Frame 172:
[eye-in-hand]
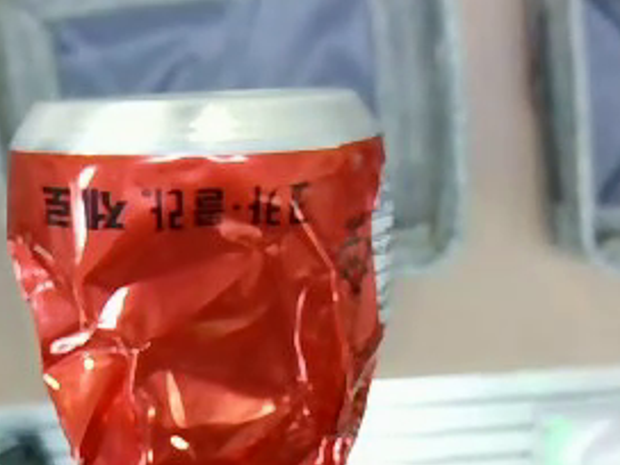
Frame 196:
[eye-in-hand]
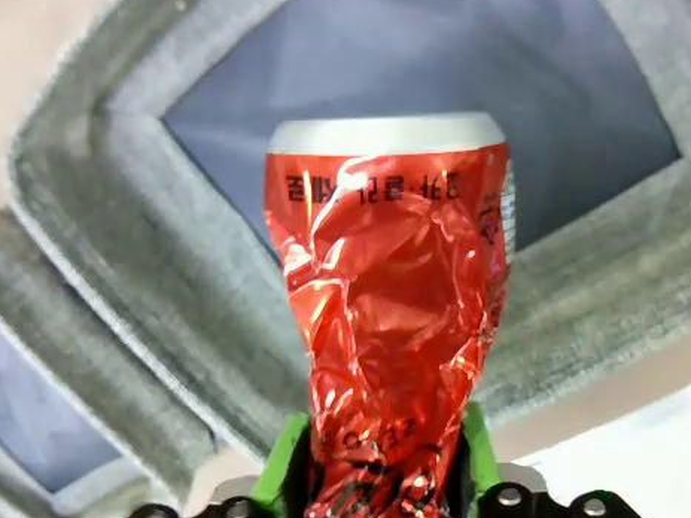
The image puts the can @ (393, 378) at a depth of 0.111 m.
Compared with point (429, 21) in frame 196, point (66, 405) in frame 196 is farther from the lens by 0.154 m.
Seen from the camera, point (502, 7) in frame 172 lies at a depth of 0.575 m.
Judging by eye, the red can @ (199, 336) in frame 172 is 0.103 m from the camera.
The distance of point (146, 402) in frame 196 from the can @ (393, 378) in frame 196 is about 0.244 m.
